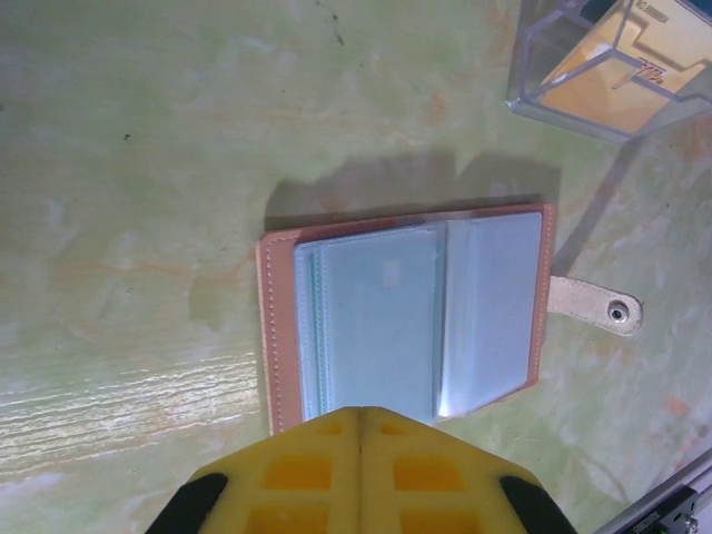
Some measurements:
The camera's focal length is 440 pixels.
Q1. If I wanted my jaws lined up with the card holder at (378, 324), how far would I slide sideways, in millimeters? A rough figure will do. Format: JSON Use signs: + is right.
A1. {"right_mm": 7}

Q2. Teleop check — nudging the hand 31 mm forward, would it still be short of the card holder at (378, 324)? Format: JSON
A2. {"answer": true}

